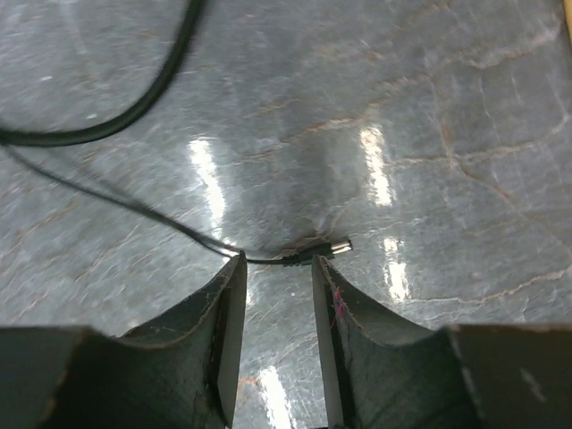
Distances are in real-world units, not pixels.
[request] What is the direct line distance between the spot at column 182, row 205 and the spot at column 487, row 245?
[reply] 5.9 inches
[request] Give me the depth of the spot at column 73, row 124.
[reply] 6.5 inches
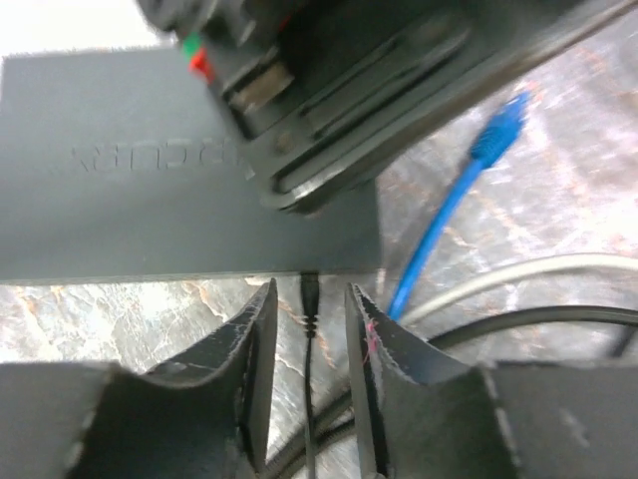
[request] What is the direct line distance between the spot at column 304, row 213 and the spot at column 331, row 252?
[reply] 2.9 inches
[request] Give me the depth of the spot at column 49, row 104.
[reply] 6.4 inches
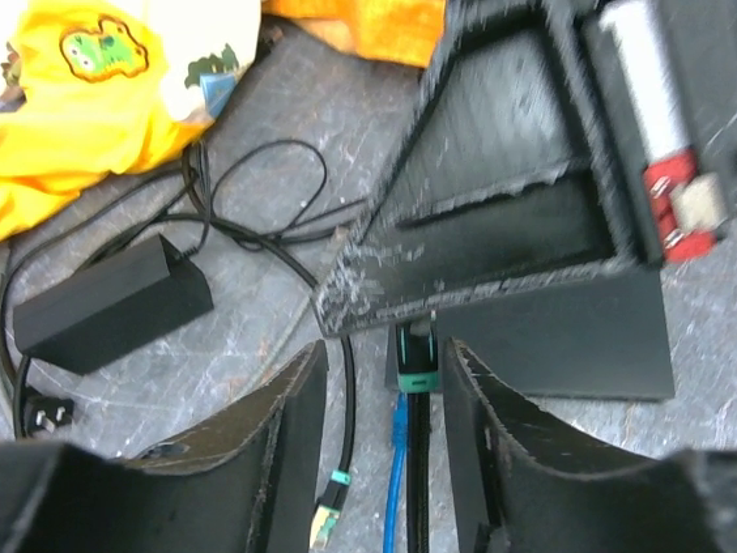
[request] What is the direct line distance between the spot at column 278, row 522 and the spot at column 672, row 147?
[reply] 3.8 inches
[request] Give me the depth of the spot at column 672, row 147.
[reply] 3.6 inches
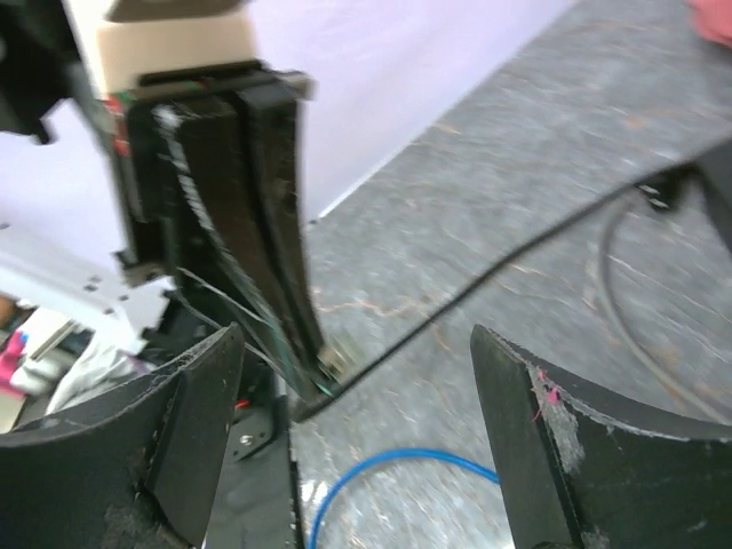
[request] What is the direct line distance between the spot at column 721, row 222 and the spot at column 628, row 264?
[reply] 2.5 inches
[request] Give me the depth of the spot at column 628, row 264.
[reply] 13.1 inches
